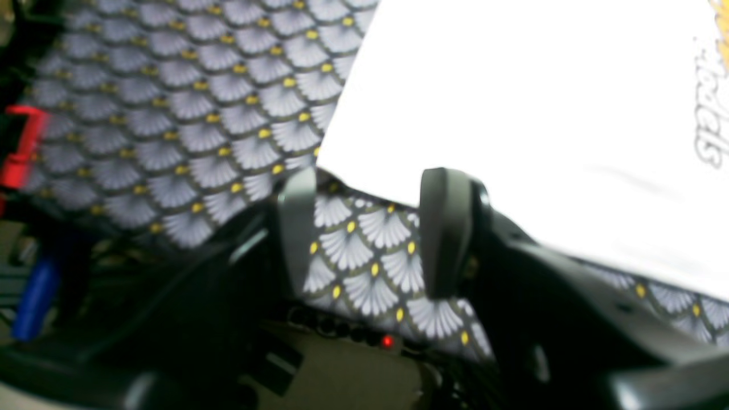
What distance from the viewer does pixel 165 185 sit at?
19.4cm

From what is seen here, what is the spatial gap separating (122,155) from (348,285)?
0.170 metres

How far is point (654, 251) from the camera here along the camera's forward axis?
0.597 feet

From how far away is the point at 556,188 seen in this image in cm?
19.0

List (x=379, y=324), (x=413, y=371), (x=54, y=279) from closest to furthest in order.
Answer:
(x=379, y=324) < (x=54, y=279) < (x=413, y=371)

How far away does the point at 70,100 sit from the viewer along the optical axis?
210 millimetres

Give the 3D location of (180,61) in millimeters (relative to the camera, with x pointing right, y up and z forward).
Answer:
(-132, 102, 214)

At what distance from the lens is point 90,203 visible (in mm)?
192

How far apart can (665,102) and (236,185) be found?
0.931 feet

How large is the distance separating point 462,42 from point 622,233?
0.158 m

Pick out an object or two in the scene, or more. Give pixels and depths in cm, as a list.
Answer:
- red clamp (23, 149): 19.9 cm
- T-shirt (513, 114): 20.0 cm

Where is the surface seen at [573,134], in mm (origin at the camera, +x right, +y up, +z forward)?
(129, 47, 196)

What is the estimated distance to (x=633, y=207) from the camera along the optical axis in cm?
18.7

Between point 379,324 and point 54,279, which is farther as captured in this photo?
point 54,279

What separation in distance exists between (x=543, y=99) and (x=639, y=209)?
0.089 m

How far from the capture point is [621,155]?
0.193 meters

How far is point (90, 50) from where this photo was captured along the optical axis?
219 mm

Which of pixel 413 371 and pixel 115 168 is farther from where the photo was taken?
pixel 413 371
